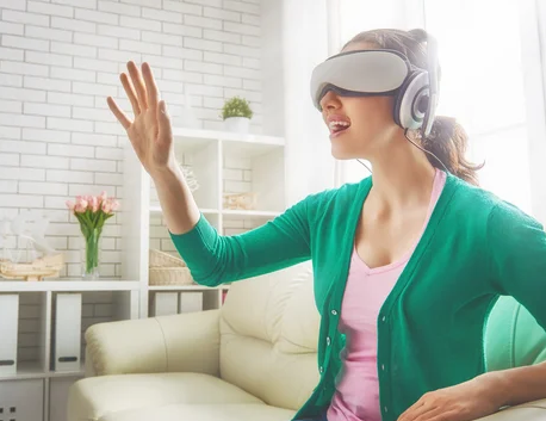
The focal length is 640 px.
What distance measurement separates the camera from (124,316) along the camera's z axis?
332 centimetres

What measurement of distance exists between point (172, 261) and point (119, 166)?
755 millimetres

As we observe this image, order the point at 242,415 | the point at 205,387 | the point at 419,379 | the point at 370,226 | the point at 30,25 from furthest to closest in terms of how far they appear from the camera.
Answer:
the point at 30,25 > the point at 205,387 > the point at 242,415 > the point at 370,226 > the point at 419,379

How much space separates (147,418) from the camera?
2.00m

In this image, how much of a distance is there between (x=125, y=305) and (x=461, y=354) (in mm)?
2436

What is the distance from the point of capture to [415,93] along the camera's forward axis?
1.26 metres

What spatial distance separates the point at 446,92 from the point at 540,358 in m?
1.81

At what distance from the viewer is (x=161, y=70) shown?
395 cm

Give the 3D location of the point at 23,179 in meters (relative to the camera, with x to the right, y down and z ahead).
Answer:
(-1.38, -0.17, 3.50)

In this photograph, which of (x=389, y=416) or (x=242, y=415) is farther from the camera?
(x=242, y=415)

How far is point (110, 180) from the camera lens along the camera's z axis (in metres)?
3.69

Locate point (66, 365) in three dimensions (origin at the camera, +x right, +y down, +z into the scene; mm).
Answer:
(-1000, 750, 3074)

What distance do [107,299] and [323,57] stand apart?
1790mm

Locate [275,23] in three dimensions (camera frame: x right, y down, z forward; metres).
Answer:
(0.02, -1.19, 4.10)

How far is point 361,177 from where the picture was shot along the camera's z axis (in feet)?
9.67

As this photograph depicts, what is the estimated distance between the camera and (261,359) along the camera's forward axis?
2.53m

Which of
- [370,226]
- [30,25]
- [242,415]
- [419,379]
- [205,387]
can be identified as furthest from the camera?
[30,25]

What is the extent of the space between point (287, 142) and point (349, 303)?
236cm

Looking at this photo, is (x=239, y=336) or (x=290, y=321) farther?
(x=239, y=336)

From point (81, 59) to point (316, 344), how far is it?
2.40 metres

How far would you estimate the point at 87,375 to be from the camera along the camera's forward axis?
2.90m

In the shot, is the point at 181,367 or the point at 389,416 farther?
the point at 181,367

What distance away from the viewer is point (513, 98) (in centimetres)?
260
